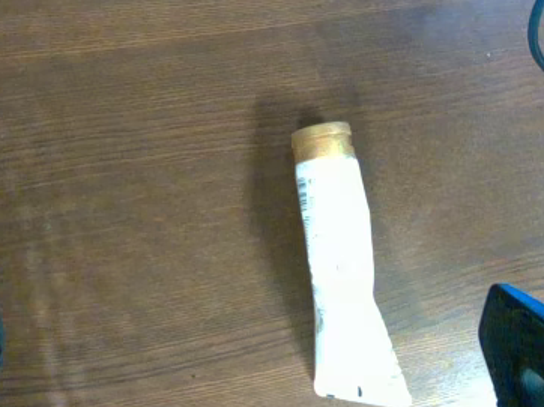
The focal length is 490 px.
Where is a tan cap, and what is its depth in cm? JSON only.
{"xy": [322, 140], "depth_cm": 38.2}
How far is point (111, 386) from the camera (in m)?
0.38
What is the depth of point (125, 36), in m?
0.42
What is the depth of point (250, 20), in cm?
43.6
